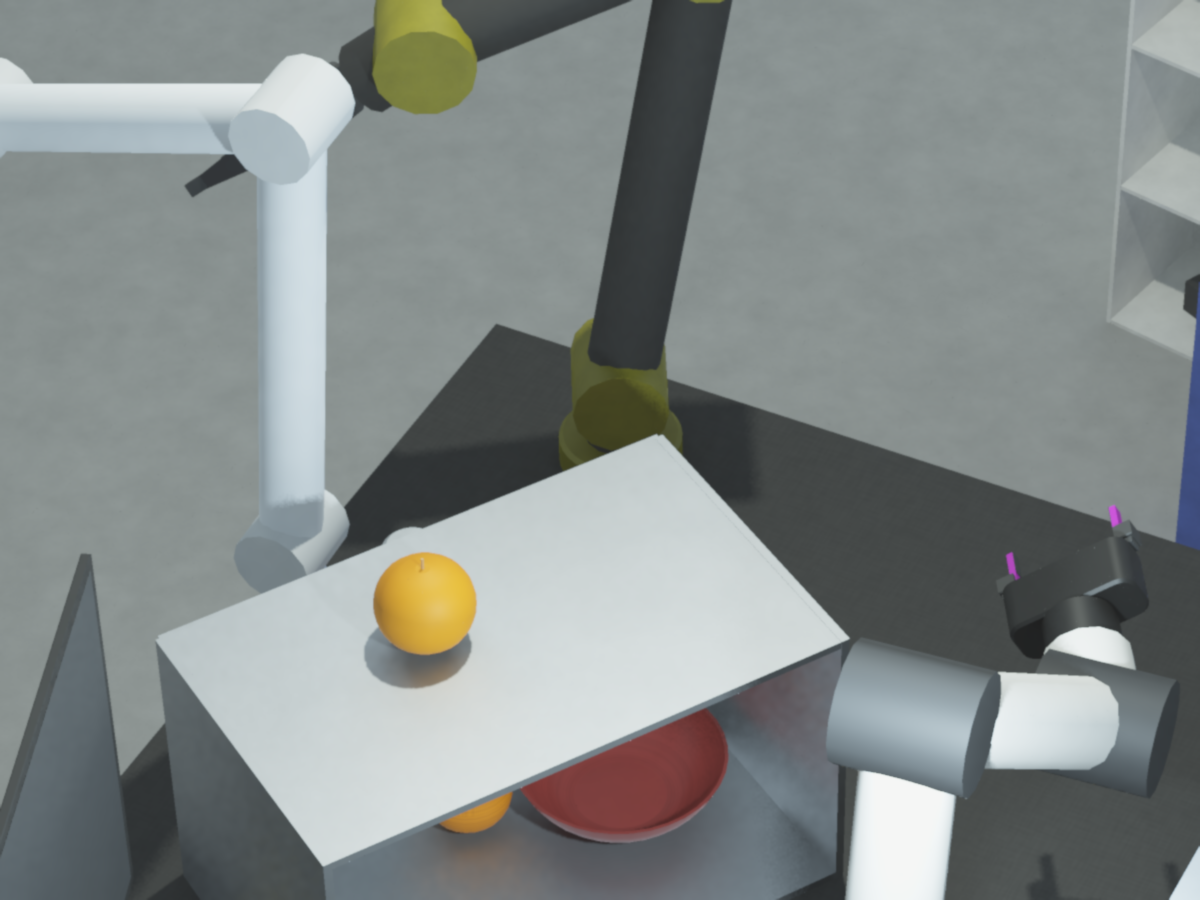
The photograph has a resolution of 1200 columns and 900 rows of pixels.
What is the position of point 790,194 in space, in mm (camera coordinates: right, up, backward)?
(245, 329, -5579)

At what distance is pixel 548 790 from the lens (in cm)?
373.3

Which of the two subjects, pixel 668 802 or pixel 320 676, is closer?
pixel 320 676

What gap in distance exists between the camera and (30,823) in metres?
3.14

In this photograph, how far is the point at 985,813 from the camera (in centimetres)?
373.2

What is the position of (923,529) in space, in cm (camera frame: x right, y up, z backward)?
(29.9, -7.3, -400.4)

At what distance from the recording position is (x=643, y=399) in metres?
3.97

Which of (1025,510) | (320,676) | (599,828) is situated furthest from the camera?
(1025,510)

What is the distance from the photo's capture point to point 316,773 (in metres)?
3.39

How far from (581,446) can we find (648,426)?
8.3cm

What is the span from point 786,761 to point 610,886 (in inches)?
7.21

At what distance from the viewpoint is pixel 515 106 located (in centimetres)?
573.1

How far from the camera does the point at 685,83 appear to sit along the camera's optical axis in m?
3.75

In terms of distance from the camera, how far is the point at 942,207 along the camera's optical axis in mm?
5553

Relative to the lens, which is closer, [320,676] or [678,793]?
[320,676]

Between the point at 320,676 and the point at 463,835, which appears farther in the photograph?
the point at 463,835

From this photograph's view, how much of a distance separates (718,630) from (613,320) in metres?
0.51

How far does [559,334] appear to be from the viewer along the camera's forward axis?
537.8cm

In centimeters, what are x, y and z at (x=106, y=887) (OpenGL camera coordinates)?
(-38.8, -34.4, -341.0)

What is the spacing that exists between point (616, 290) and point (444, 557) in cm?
51.7

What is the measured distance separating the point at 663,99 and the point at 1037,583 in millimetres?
577

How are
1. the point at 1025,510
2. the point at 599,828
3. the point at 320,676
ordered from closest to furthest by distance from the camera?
the point at 320,676 < the point at 599,828 < the point at 1025,510

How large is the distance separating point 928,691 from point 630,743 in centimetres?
70.3
